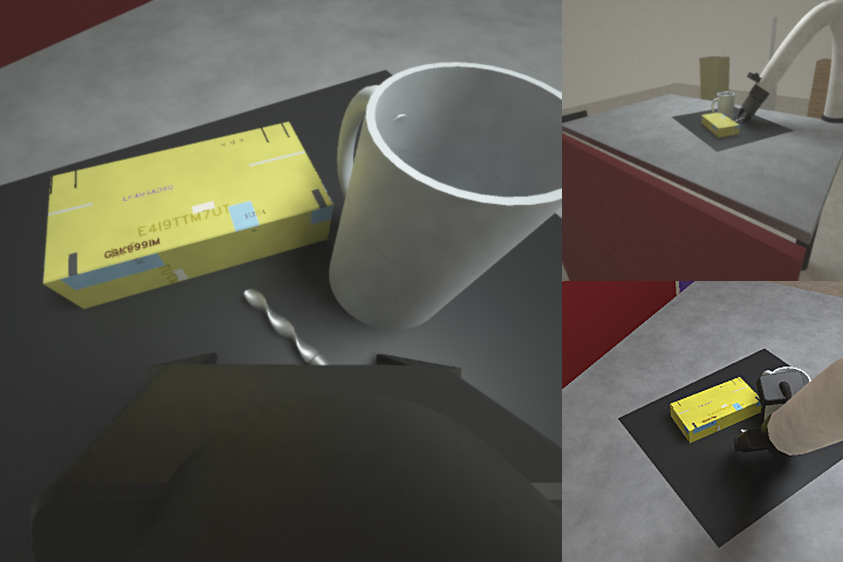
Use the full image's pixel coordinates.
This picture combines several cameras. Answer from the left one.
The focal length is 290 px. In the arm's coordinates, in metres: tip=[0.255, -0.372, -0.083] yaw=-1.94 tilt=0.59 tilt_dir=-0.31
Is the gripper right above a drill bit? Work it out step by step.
Drill bit: at (285, 328)
Going straight down, the gripper lands at: (297, 358)
Gap right in the image ≈ -0.006 m
Gap up in the image ≈ 0.016 m
Image right, in the arm's axes = (cos(yaw), sin(yaw)) = (cos(-1.94), sin(-1.94)) = (-0.361, -0.933)
Image up, in the arm's axes = (-sin(yaw), cos(yaw)) = (0.933, -0.361)
Move = gap right · image right + gap up · image up = -0.006 · (-0.361, -0.933) + 0.016 · (0.933, -0.361) = (0.017, 0.000) m
Goal = tip + move = (0.255, -0.372) + (0.017, 0.000) = (0.272, -0.372) m
Distance to move = √(0.017² + 0.000²) = 0.017 m
Lined up (within 0.02 m)? 0.017 < 0.02, so yes
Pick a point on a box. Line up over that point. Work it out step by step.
Box: at (181, 214)
Going straight down, the gripper lands at: (297, 358)
Gap right in the image ≈ -0.069 m
Gap up in the image ≈ 0.079 m
Image right, in the arm's axes = (cos(yaw), sin(yaw)) = (cos(-1.94), sin(-1.94)) = (-0.361, -0.933)
Image up, in the arm's axes = (-sin(yaw), cos(yaw)) = (0.933, -0.361)
Move = gap right · image right + gap up · image up = -0.069 · (-0.361, -0.933) + 0.079 · (0.933, -0.361) = (0.099, 0.036) m
Goal = tip + move = (0.255, -0.372) + (0.099, 0.036) = (0.354, -0.336) m
Distance to move = √(0.099² + 0.036²) = 0.105 m
Lined up before moving (within 0.02 m)? 0.105 ≥ 0.02, so no
